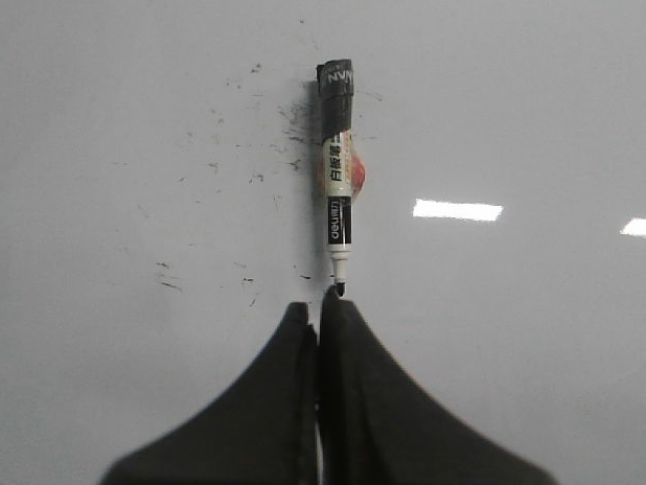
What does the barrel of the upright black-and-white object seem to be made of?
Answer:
Plastic
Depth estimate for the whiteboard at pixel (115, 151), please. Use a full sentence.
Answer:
The depth at the whiteboard at pixel (115, 151) is 32.4 cm.
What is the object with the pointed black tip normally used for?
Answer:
Writing on a whiteboard
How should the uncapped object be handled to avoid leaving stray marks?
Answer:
Hold its barrel, keeping the tip clear
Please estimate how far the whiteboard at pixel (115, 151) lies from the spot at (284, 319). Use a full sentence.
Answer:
The whiteboard at pixel (115, 151) and the spot at (284, 319) are 26.0 cm apart.
